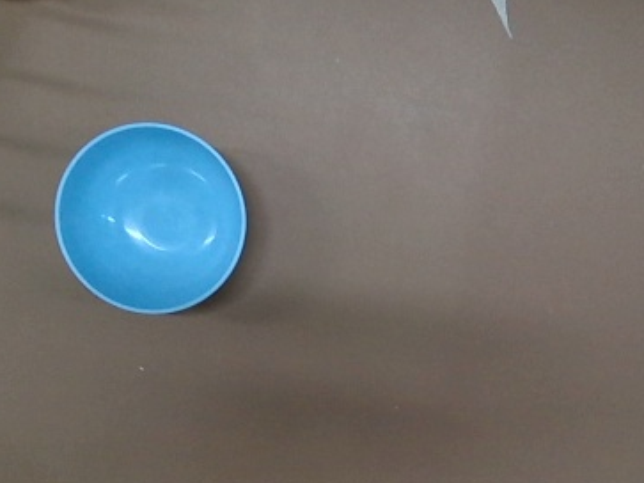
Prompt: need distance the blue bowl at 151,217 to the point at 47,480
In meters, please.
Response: Just about 0.239 meters.

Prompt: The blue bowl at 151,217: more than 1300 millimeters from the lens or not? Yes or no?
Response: No

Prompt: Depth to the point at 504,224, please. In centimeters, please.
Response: Looks like 53.5 centimeters.

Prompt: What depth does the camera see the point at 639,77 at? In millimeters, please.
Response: I'd estimate 521 millimeters.

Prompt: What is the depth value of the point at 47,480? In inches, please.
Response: Close to 22.5 inches.

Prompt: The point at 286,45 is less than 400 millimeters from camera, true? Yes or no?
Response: No

